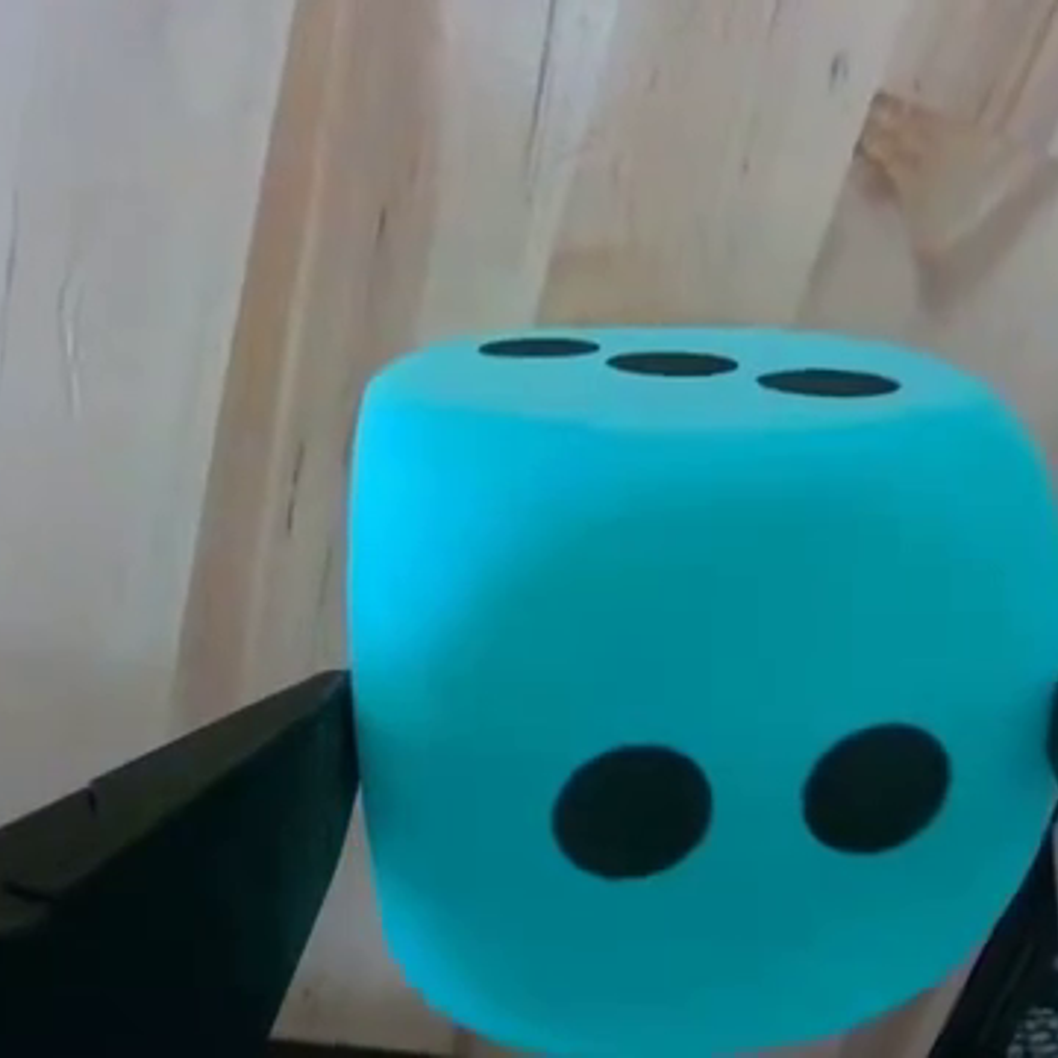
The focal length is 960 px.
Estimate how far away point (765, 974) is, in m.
0.107
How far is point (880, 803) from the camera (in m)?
0.104
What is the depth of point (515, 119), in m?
0.145
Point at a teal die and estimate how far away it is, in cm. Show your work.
Pixel: (703, 662)
Opposite edges: (357, 693), (1050, 693)
Size in pixels = 1050 - 357 = 693 px
True size ≈ 7.6 cm
Depth = focal length · true size / size in pixels = 960 · 7.6 / 693 = 10.5 cm
